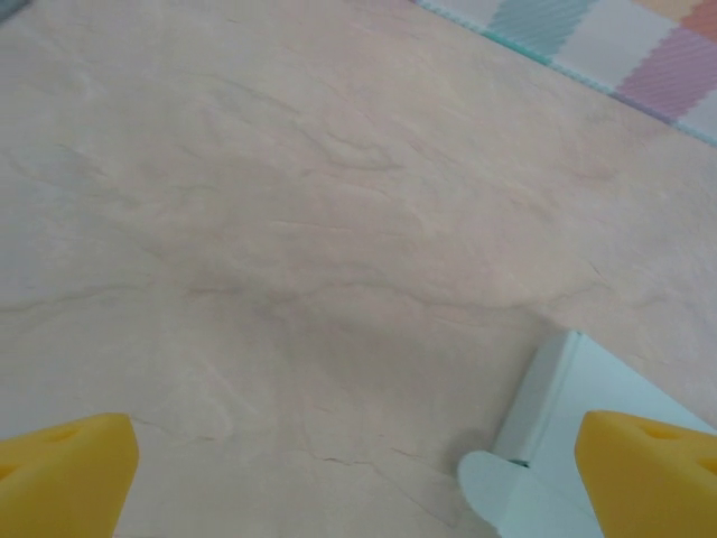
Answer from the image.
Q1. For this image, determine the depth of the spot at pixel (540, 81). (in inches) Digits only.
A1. 19.0

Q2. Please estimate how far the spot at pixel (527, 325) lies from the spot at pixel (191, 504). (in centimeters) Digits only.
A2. 25.5

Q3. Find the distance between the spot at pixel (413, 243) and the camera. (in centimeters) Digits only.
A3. 34.0

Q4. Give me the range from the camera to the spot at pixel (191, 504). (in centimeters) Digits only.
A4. 22.7

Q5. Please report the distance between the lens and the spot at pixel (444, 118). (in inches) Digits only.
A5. 16.3

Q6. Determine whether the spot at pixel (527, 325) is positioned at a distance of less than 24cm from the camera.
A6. no

